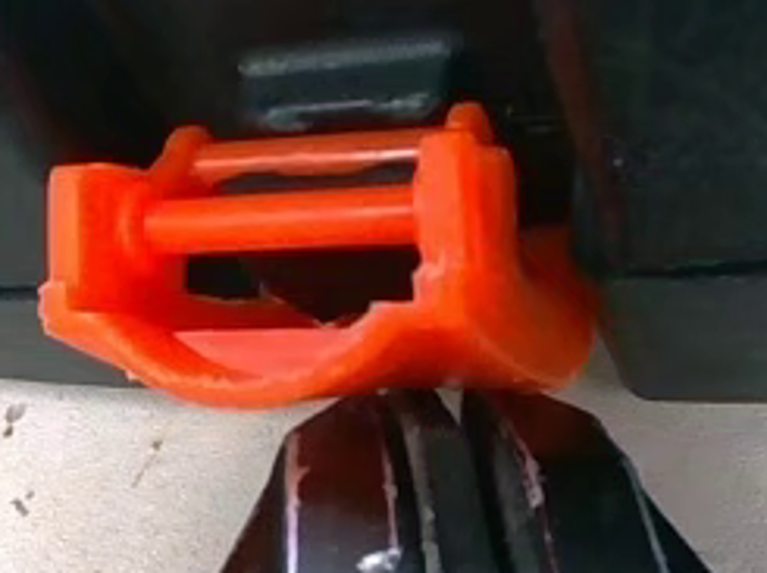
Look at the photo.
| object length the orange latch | 3 centimetres |
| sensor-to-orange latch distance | 7 centimetres |
